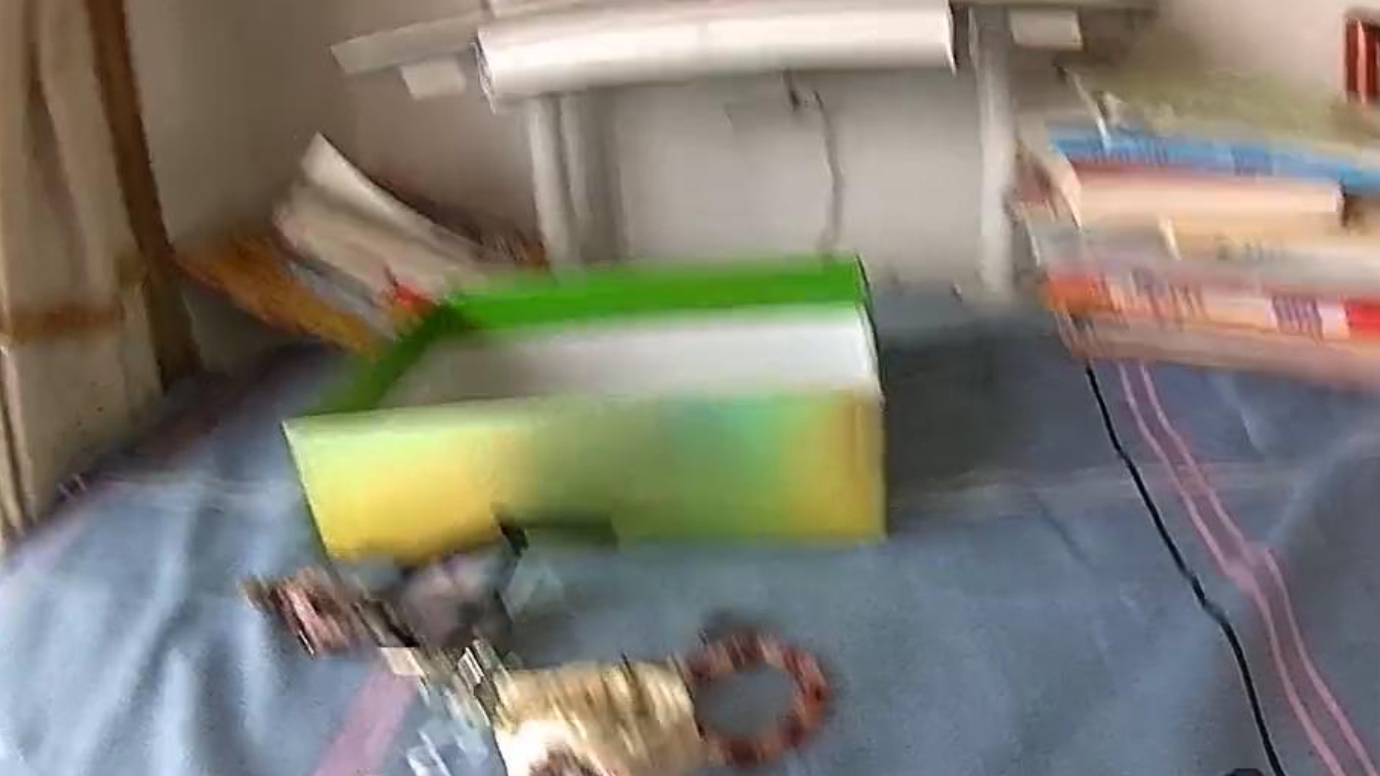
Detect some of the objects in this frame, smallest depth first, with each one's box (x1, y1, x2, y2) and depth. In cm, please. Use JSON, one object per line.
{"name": "red beaded bracelet", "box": [682, 629, 832, 768], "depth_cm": 35.2}
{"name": "green yellow box", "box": [286, 260, 885, 558], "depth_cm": 38.0}

